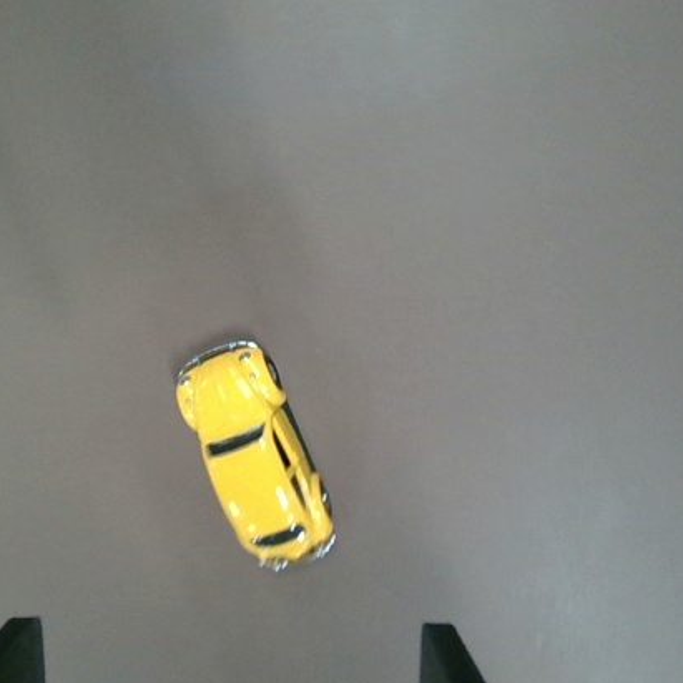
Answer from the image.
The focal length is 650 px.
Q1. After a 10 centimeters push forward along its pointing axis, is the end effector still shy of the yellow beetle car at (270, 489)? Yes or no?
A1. yes

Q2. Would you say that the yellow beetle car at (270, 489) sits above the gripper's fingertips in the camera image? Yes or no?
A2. yes

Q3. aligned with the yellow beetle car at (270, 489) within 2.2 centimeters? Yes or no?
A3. yes

